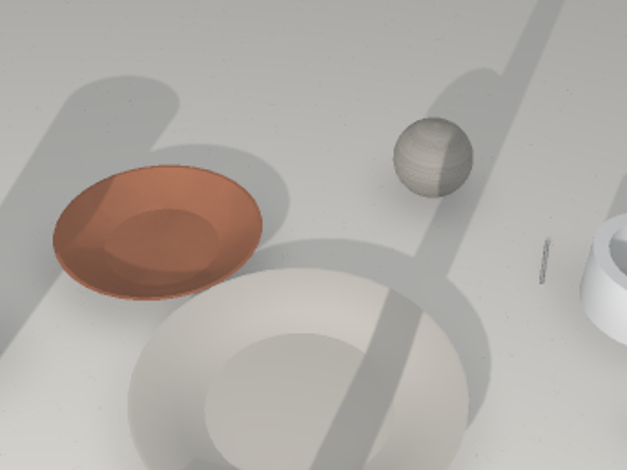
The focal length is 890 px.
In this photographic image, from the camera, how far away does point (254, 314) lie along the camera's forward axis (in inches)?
24.74

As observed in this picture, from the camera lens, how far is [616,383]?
0.599 metres

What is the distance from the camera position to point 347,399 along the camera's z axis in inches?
22.92

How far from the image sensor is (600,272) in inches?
24.27

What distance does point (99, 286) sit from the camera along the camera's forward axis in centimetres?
63.4

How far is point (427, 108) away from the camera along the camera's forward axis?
848 mm

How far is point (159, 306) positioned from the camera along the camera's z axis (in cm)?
64.8

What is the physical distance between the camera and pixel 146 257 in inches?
26.79
